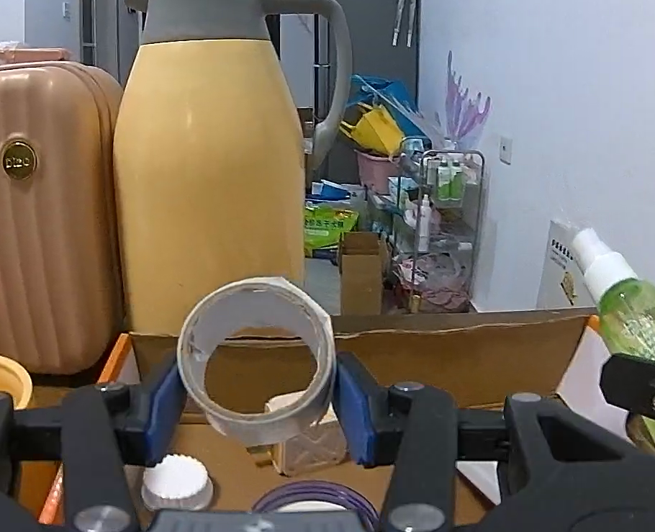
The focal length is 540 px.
Input: depth from camera for the yellow thermos jug near (x=209, y=152)
[centimetres]
Output: 32.5 centimetres.
Input: Distance of point (x=211, y=490) from the lens (centimetres)?
Output: 28.2 centimetres.
Input: What's the camera depth reading for the white fluted cap near (x=176, y=481) (centimetres)?
Output: 27.0 centimetres.
Input: Need to know if point (x=165, y=272) is further from the camera than point (x=594, y=67). (Y/N)
Output: N.
Input: How far does the camera sit from the open cardboard box near (x=442, y=348) (centimetres)?
Output: 35.0 centimetres.
Input: The yellow thermos jug near (x=209, y=152) to point (x=8, y=79), how far (centimetres)?
Output: 14.3 centimetres.
Input: Estimate the distance from the camera to the bottle near (x=638, y=319). [centimetres]
Output: 17.6 centimetres.
Input: How far into the scene is point (x=518, y=230), counting from the camera (centimetres)?
Output: 166.7 centimetres.
